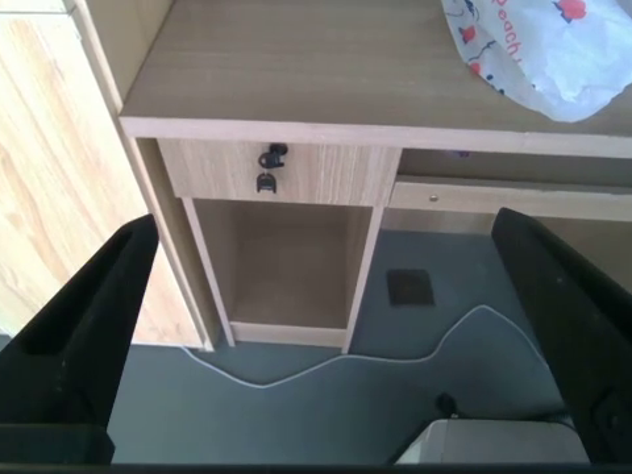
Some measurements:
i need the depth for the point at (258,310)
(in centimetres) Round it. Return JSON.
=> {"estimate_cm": 101}
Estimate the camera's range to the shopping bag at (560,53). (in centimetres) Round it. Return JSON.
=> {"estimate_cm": 48}
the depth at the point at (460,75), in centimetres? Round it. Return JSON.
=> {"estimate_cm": 57}
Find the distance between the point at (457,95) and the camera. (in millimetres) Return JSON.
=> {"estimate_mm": 548}
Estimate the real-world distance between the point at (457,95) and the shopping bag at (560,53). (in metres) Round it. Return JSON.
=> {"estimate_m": 0.11}
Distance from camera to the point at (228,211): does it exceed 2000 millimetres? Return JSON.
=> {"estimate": false}
